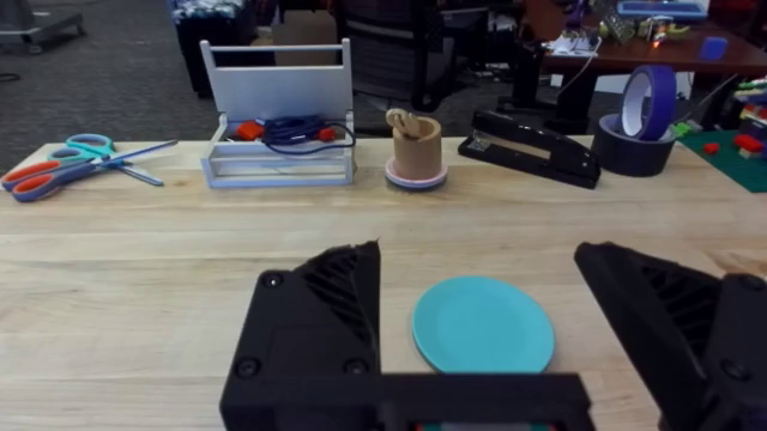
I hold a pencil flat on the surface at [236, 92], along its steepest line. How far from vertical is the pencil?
5 degrees

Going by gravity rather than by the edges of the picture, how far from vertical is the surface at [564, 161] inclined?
5 degrees

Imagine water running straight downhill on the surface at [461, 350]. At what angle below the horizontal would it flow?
2 degrees

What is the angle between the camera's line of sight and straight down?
54 degrees

